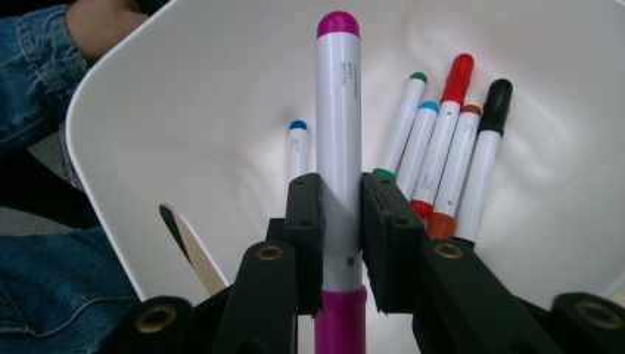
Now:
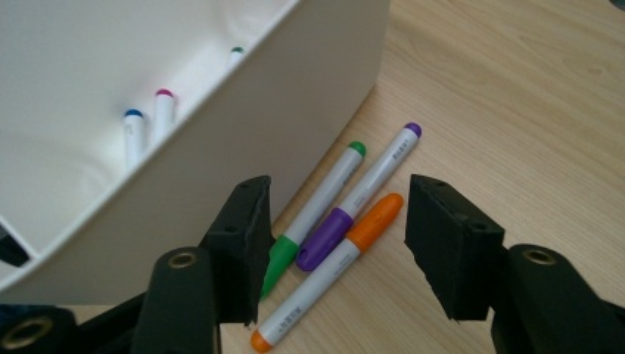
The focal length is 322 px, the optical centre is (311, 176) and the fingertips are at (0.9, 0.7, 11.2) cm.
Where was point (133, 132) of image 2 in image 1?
[299, 148]
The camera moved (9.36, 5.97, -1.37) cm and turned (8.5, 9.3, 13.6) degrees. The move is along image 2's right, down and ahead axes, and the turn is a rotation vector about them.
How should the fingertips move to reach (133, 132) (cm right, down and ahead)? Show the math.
In image 1: (299, 148)
Lens distortion: small
Without the rotation = (299, 148) rotated by (-8.5, -9.3, -13.6) degrees = (246, 205)
Shift in x = 246 − 133 = 113 px
Pixels from centre = 246 − 311 = -65 px
Depth = (focal length × move right − pixels from centre × move ahead) / shift = (322 × 9.36 − (-65) × (-1.37)) / 113 = (3013.92 − 89.05) / 113 = 2924.87 / 113 = 25.9 cm
Right of the camera ≈ -14.5 cm
Down from the camera ≈ -3.6 cm
From the fingertips = (right, down, depth) − fingertips = (-14.5, -3.6, 25.9) − (0.9, 0.7, 11.2) = (-15.4, -4.3, 14.7) cm
Between the fingers? no
